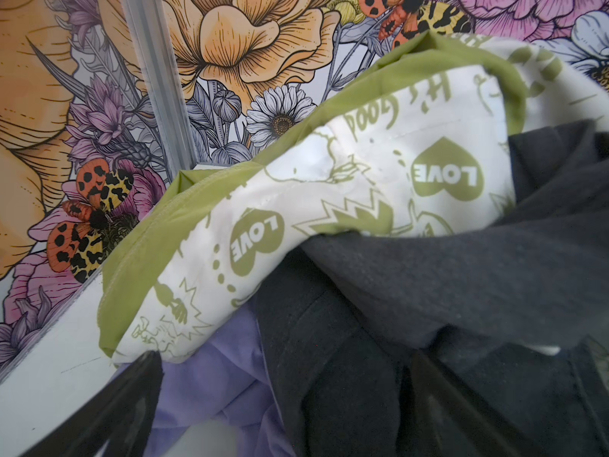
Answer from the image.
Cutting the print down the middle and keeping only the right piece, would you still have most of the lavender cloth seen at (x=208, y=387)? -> no
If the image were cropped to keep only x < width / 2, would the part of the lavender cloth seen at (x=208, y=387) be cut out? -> no
